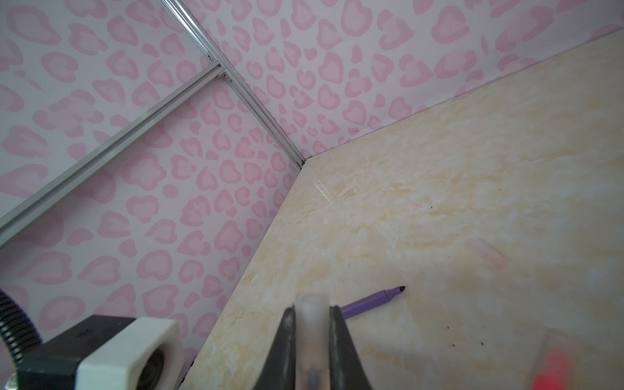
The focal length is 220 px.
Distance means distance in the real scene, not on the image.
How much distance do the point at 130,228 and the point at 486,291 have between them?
65.5 centimetres

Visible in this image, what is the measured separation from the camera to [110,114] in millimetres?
499

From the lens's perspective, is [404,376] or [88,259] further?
[88,259]

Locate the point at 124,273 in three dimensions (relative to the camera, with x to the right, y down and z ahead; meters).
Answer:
(-0.409, 0.160, 0.482)

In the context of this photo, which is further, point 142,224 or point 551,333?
point 142,224

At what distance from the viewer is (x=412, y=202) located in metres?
0.368

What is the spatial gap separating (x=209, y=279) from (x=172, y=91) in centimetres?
49.0

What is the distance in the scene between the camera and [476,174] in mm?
327

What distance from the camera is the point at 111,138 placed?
0.464 metres

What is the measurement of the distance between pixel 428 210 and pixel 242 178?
1.807ft

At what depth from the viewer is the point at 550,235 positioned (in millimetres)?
227

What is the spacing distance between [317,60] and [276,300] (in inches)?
21.96

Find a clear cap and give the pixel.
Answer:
[312,324]

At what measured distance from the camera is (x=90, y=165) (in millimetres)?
440

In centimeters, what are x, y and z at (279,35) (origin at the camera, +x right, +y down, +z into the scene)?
(-8.0, -39.6, 57.5)

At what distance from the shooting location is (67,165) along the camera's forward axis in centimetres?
44.2

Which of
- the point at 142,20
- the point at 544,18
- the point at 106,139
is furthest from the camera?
the point at 142,20

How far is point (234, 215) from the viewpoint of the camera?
2.206ft
